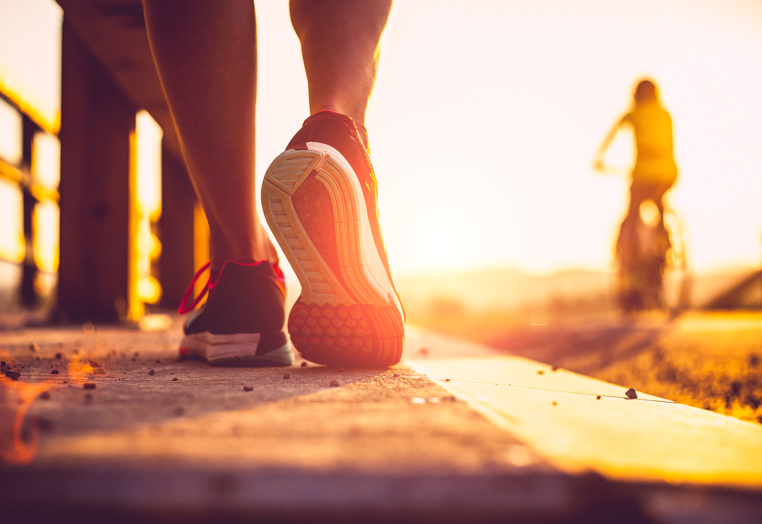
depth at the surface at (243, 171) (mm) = 577
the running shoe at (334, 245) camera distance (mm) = 506
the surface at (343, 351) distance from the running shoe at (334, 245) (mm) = 92
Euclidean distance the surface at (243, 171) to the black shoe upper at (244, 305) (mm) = 130
